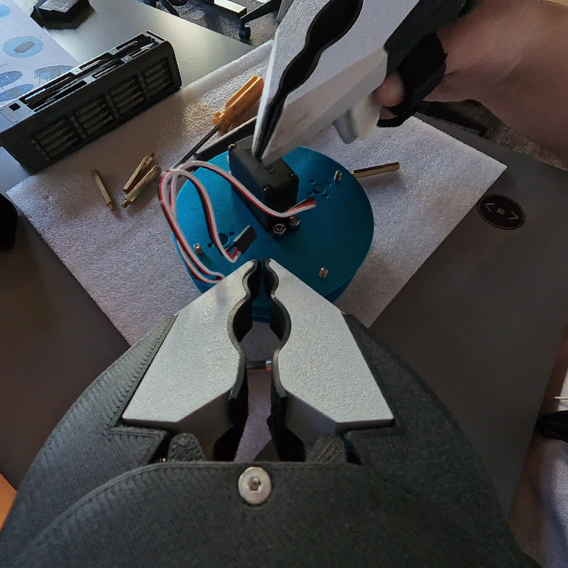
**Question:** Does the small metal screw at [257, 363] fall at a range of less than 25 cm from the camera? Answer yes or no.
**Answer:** Yes

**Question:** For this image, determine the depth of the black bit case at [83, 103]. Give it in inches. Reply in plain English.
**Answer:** From where the picture was taken, the black bit case at [83, 103] is about 8.9 in away.

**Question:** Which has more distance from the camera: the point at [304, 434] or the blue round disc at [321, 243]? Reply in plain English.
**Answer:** Of the pair the blue round disc at [321, 243] and the point at [304, 434], the one farther out is the blue round disc at [321, 243].

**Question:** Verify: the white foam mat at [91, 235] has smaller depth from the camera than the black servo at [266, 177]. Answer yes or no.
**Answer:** No

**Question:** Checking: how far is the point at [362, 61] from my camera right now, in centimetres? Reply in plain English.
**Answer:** Relative to the camera, the point at [362, 61] sits at a depth of 12.0 cm.

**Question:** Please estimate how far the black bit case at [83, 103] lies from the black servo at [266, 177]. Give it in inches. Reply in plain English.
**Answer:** Measured in 3D, the distance from the black bit case at [83, 103] to the black servo at [266, 177] is 8.1 in.

